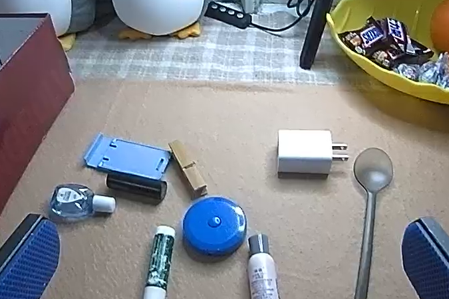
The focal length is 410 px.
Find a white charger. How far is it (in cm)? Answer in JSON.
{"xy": [306, 152], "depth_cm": 34.5}
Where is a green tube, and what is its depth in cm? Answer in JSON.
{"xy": [159, 267], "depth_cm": 28.0}
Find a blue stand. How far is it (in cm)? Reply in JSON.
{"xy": [126, 154], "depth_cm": 37.2}
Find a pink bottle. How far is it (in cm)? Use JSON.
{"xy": [265, 287], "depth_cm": 26.2}
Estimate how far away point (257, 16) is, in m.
0.549
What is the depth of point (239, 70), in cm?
46.8
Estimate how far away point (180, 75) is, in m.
0.465
